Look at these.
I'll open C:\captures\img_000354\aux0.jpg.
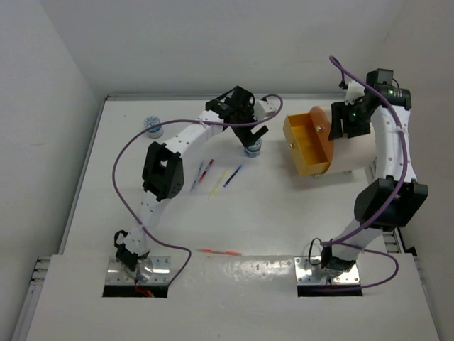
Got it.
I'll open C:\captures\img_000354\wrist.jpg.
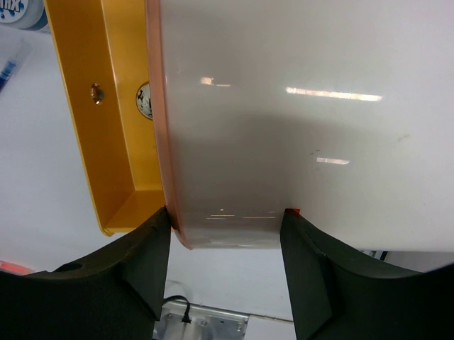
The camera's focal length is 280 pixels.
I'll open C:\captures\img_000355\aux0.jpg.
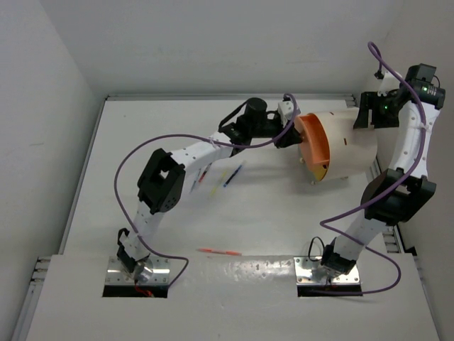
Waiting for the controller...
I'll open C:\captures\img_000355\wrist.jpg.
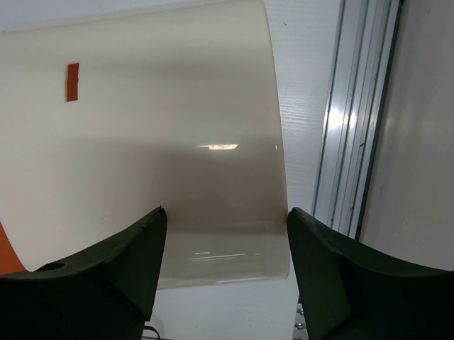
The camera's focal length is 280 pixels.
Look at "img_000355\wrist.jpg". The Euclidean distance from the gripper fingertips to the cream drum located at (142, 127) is 2.4 inches.
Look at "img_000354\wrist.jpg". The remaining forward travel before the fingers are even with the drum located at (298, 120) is 0.3 inches.
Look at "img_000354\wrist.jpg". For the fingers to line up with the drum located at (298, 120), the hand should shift 1.1 inches right.
